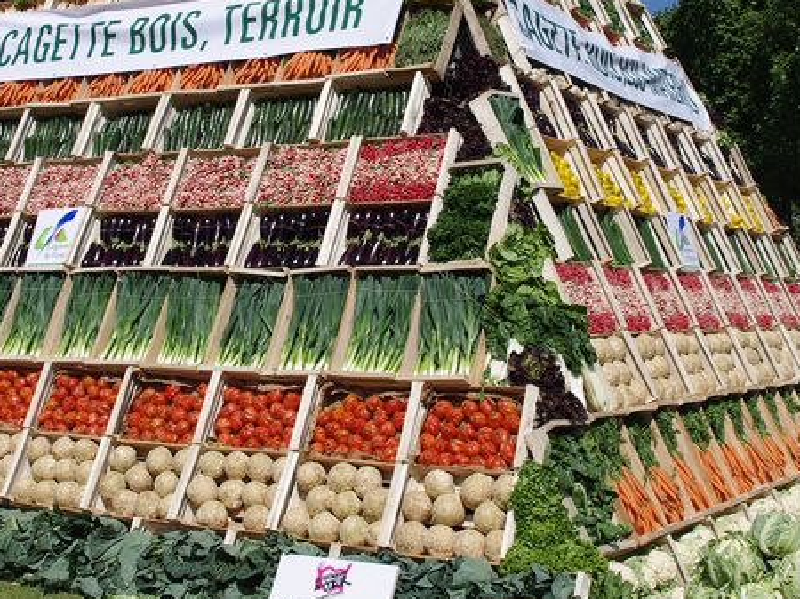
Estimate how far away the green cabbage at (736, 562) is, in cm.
559.0
